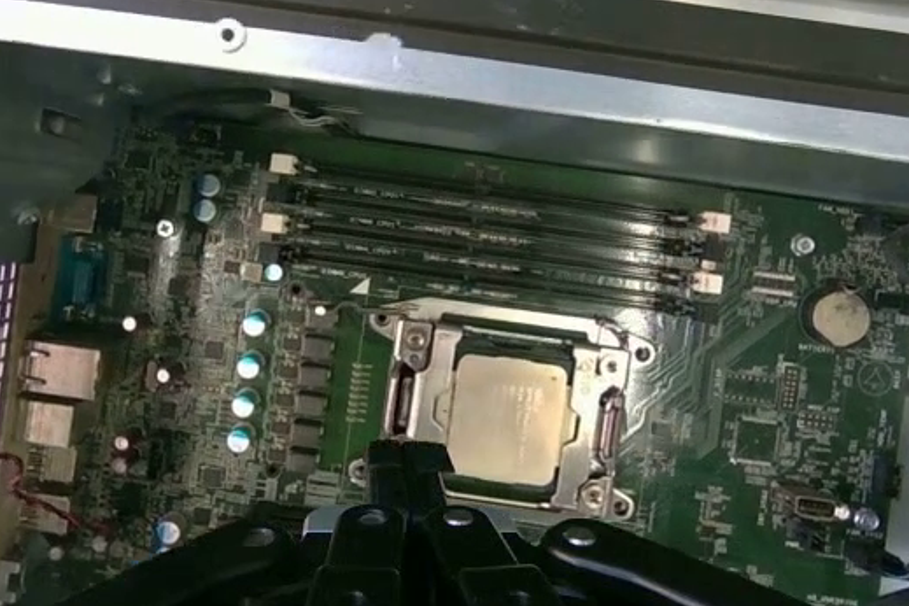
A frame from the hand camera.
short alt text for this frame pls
Black gripper over a green computer motherboard
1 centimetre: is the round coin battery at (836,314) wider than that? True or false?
True.
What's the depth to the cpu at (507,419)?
About 24.7 centimetres.
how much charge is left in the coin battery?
Can't tell the remaining charge from a photo.
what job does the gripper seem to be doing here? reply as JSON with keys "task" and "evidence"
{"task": "computer disassembly or servicing", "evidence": "black gripper held over an exposed motherboard inside an open metal case"}
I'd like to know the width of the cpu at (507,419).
About 4.1 centimetres.
